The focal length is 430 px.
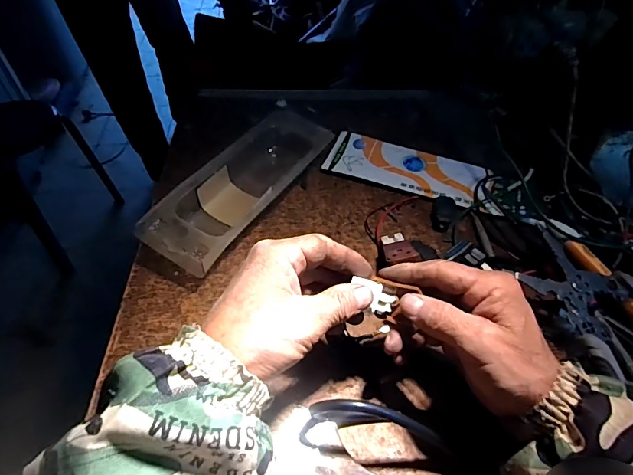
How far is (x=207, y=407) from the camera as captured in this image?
218 mm

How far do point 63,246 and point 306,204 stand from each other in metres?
1.260

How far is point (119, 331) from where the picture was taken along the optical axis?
38.1 centimetres

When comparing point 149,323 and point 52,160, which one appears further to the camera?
point 52,160

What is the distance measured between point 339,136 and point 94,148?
166.4 cm

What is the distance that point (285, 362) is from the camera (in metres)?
0.251

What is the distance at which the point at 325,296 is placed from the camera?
0.282 meters

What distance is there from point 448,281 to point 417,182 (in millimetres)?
236

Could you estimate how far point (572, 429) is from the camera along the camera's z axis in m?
0.255

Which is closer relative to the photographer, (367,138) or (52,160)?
(367,138)

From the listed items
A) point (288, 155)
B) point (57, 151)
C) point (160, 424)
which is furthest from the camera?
point (57, 151)

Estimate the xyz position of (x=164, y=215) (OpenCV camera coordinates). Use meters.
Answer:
(-0.151, -0.022, 0.426)

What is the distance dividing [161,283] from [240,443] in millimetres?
233

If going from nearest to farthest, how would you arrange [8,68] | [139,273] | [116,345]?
[116,345] < [139,273] < [8,68]

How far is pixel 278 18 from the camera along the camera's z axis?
230.7 cm

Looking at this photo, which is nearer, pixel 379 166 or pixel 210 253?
pixel 210 253

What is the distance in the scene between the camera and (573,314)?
1.224ft

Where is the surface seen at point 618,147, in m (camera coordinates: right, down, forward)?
(0.383, -0.114, 0.543)

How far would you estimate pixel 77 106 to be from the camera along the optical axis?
2128 millimetres

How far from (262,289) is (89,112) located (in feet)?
7.152

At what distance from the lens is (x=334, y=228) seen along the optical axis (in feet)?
1.547

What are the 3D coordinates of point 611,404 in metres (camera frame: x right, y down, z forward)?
(0.171, 0.097, 0.249)

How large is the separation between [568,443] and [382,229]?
0.873ft
